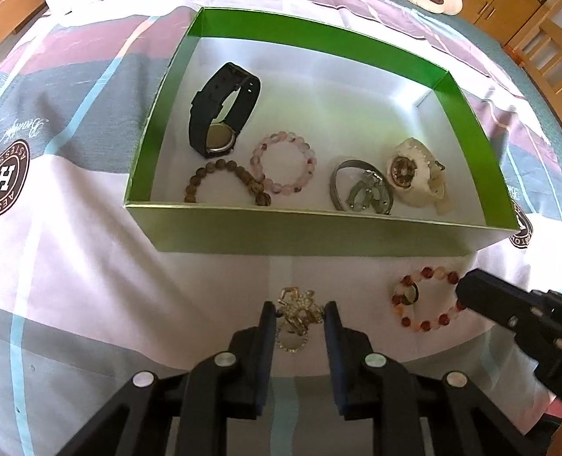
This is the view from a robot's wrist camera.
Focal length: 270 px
What's the depth of the surface at (385, 46) in this frame?
1) 0.335m
2) 0.215m
Answer:
2) 0.215m
Determine the additional camera distance of the surface at (271, 99) over the surface at (403, 248).
1) 0.090m
2) 0.056m
3) 0.035m
4) 0.022m
Answer:
2) 0.056m
How much larger is the depth of the surface at (434, 160) than that of the surface at (368, 271)?
1) 0.031m
2) 0.088m
3) 0.052m
Answer:
1) 0.031m
